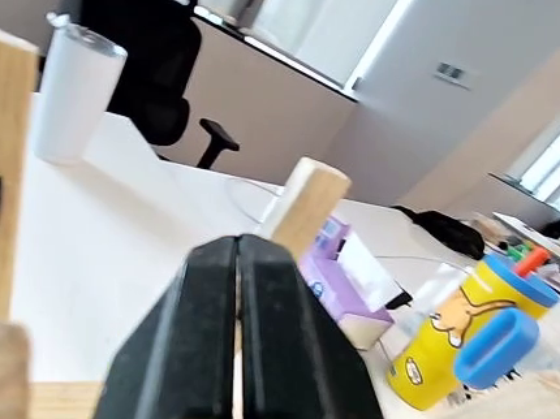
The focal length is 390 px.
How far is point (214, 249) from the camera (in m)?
0.087
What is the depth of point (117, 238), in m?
0.484
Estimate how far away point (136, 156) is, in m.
0.711
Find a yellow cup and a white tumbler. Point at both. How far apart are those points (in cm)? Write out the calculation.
Yellow cup: pixel (422, 376), depth ≈ 48.0 cm
White tumbler: pixel (84, 67), depth ≈ 48.2 cm
Difference in the image plane ≈ 55.9 cm
Depth difference = 48.2 − 48.0 = 0.2 cm
Total distance = √(difference in the image plane² + depth difference²) = √(55.9² + 0.2²) = 55.9 cm
